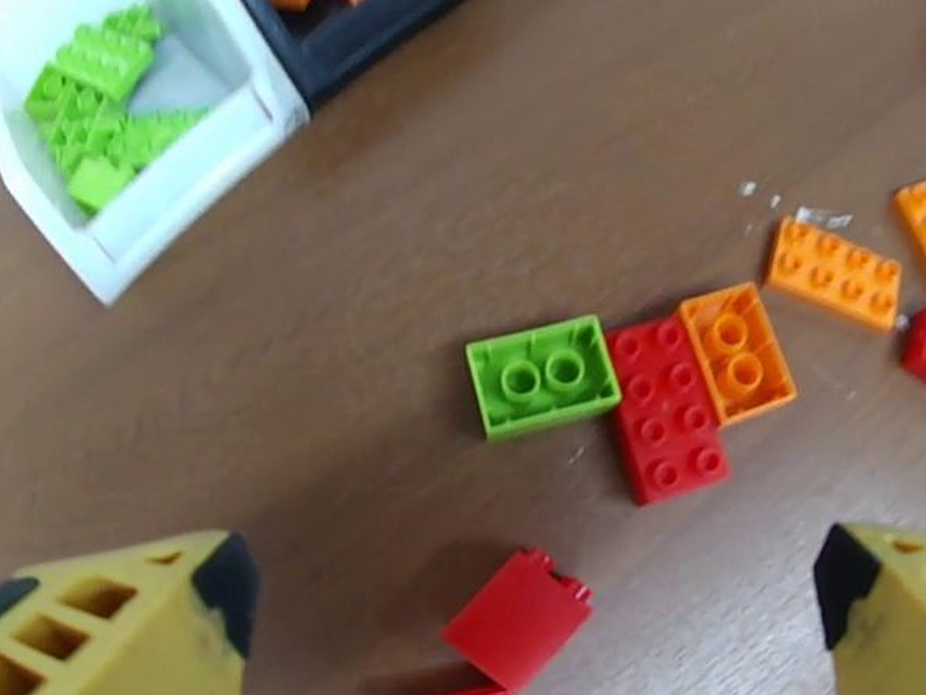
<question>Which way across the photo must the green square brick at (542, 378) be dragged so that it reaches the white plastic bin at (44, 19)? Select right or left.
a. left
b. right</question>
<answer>a</answer>
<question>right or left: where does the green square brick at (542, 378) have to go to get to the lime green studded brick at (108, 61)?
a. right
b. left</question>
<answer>b</answer>
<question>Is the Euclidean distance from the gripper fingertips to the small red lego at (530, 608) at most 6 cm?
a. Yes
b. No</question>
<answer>b</answer>
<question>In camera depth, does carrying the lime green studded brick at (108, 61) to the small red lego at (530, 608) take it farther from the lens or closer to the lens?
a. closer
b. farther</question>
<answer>a</answer>
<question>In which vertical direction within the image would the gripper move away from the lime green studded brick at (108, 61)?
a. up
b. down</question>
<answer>b</answer>
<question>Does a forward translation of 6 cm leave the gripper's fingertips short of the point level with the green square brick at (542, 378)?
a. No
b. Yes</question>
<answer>b</answer>
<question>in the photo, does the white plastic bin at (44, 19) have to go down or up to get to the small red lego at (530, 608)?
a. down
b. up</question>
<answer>a</answer>
